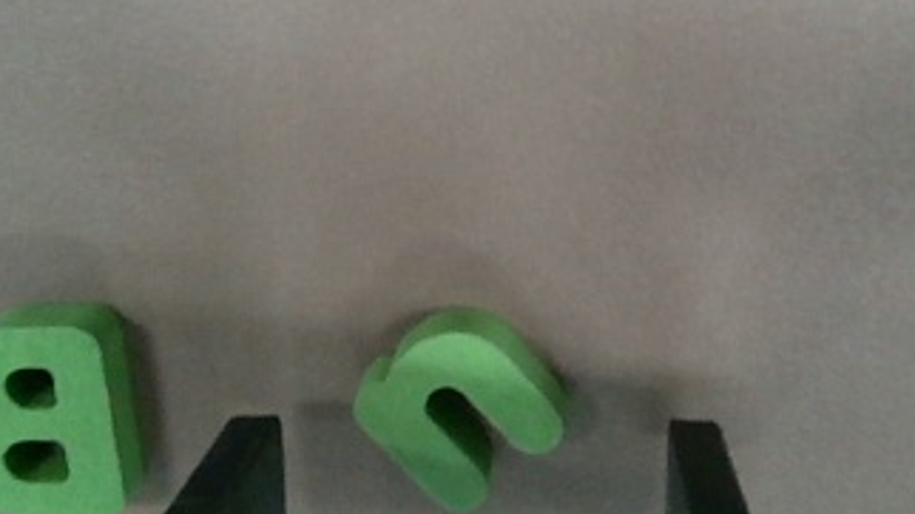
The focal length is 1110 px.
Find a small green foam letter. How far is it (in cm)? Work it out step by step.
Pixel: (464, 367)
Endpoints: (402, 467), (525, 345)
Size in pixels = √((525 - 402)² + (467 - 345)²) = 173 px
Actual size ≈ 2.5 cm
Depth = focal length × actual size / size in pixels = 1110 × 2.5 / 173 = 16.0 cm
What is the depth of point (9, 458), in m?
0.160
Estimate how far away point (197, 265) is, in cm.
15.9
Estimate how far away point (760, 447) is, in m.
0.161
